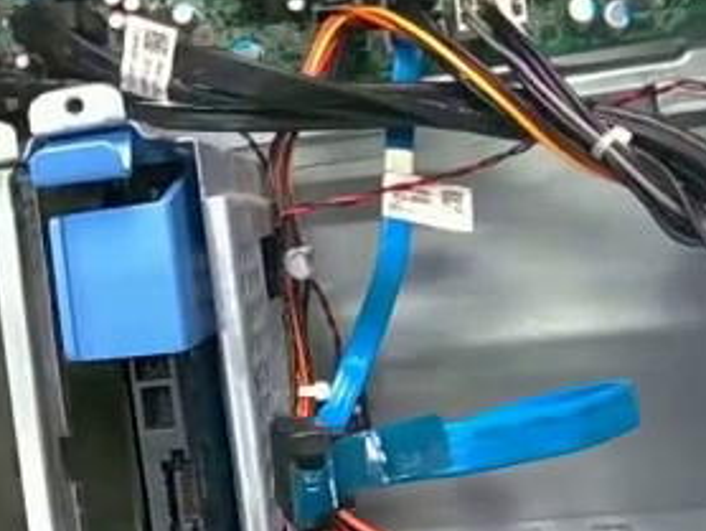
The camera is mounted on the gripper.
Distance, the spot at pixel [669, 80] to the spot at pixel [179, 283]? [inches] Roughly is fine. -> Estimated: 8 inches.
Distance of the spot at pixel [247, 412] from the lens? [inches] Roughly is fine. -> Close to 7 inches.
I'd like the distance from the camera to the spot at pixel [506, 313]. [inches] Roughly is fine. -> Estimated at 13 inches.
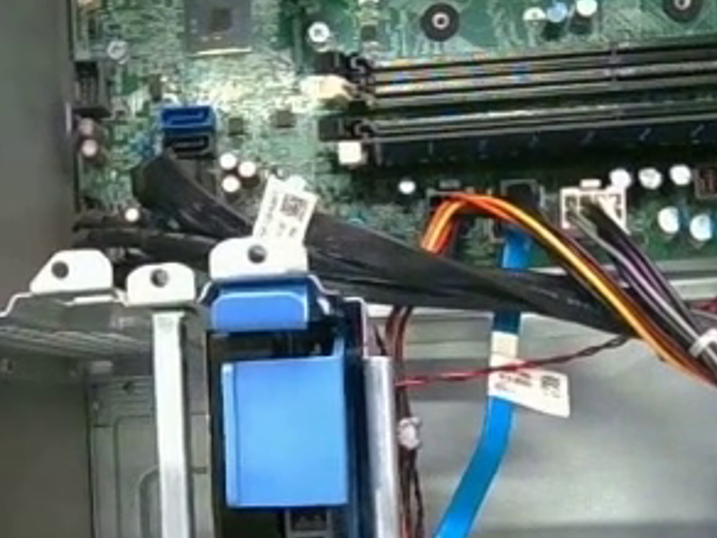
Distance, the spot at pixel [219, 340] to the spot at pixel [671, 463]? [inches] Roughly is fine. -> Estimated: 8 inches.
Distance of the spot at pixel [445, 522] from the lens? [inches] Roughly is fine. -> Close to 10 inches.
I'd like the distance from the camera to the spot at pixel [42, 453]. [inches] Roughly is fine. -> Estimated at 11 inches.
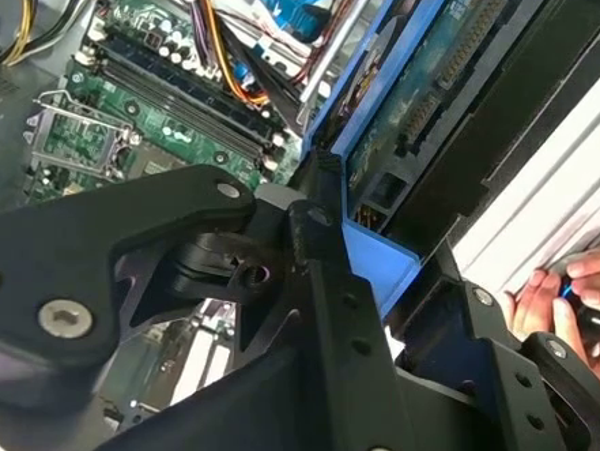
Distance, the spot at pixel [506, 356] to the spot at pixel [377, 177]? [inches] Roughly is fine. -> Estimated: 2 inches.
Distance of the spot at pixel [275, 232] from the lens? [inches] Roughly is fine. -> Close to 4 inches.
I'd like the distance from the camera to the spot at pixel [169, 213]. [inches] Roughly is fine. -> Estimated at 4 inches.
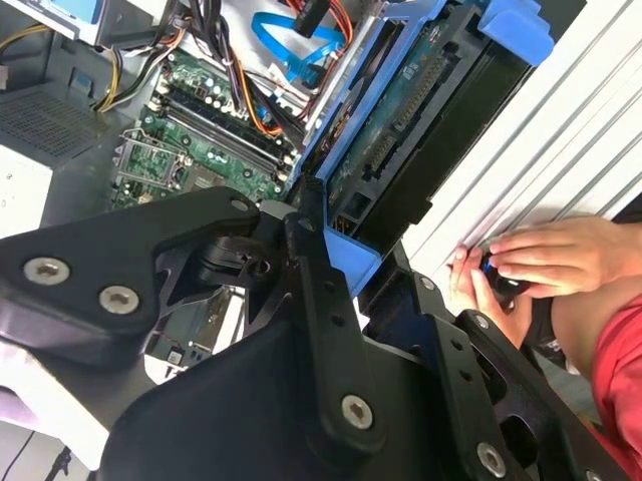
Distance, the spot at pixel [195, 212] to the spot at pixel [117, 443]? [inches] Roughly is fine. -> Estimated: 2 inches.
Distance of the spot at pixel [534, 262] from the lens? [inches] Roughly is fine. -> Close to 18 inches.
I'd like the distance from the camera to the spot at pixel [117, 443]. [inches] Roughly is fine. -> Estimated at 2 inches.
